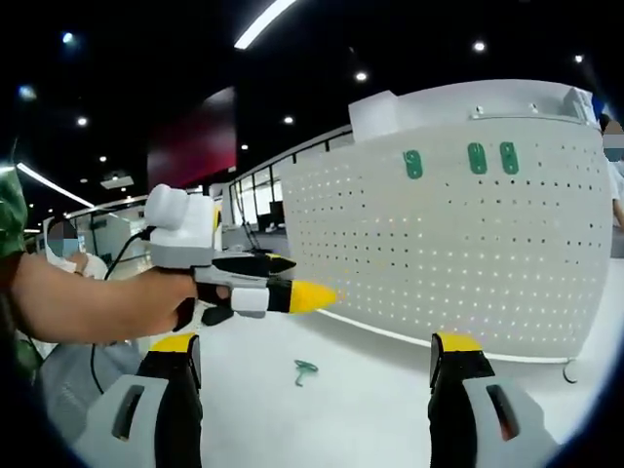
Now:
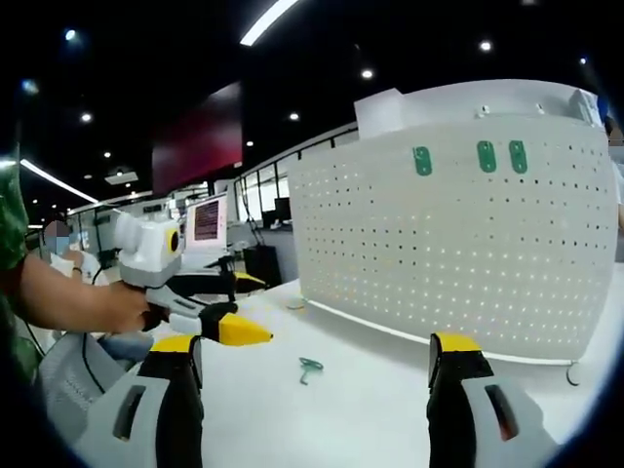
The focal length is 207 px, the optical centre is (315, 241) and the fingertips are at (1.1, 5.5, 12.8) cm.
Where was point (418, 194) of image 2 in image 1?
[409, 197]
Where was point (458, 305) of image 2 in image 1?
[451, 306]
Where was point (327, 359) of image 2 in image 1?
[322, 361]
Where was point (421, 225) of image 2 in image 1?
[413, 228]
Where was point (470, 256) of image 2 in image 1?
[462, 258]
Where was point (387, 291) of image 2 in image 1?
[380, 293]
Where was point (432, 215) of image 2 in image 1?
[423, 218]
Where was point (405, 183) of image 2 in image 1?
[396, 187]
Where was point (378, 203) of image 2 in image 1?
[370, 206]
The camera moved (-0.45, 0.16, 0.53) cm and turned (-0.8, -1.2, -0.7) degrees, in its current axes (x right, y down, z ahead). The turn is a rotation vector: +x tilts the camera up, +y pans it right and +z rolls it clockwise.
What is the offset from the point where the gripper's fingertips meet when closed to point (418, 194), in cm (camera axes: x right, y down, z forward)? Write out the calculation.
In image 1: (409, 197)
Lens distortion: too large to triangulate
Depth by eye ≈ 28.5 cm
Right of the camera ≈ 16.0 cm
Down from the camera ≈ -7.3 cm
Offset = (right, down, depth) − fingertips = (16.0, -7.3, 28.5) − (1.1, 5.5, 12.8) = (14.9, -12.8, 15.7) cm
Would the fingertips close on that exact spot? no
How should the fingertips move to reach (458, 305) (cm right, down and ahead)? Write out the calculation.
In image 1: (451, 306)
Lens distortion: too large to triangulate
Depth by eye ≈ 25.9 cm
Right of the camera ≈ 22.8 cm
Down from the camera ≈ 10.3 cm
Offset = (right, down, depth) − fingertips = (22.8, 10.3, 25.9) − (1.1, 5.5, 12.8) = (21.7, 4.8, 13.1) cm
Would the fingertips close on that exact spot? no
